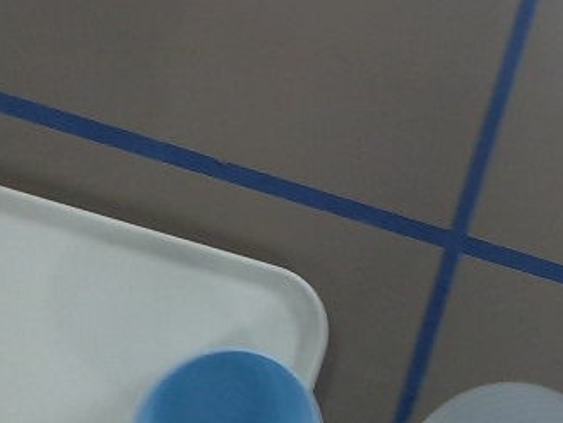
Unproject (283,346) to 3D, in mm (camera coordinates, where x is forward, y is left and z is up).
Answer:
(405, -1, -68)

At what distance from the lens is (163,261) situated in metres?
0.401

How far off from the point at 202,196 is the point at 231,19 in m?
0.093

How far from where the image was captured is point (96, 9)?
0.407 m

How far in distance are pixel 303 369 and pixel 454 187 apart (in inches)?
4.94

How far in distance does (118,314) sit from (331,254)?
4.32 inches

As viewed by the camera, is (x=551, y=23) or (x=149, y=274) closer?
(x=149, y=274)

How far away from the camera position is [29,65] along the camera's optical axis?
40.2cm

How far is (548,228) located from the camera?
1.414 feet

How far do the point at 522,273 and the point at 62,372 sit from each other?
243 mm

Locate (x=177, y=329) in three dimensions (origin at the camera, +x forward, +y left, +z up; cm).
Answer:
(40.1, 5.1, -5.8)

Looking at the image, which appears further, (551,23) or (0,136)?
(551,23)

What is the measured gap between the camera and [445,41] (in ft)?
1.403

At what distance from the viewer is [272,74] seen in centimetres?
41.6

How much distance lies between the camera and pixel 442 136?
16.76 inches

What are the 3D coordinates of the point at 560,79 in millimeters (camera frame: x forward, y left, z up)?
(435, -157, 74)

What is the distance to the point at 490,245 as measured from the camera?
426 mm

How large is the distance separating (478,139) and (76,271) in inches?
8.65

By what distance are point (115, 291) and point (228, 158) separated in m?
0.086

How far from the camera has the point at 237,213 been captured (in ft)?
1.347
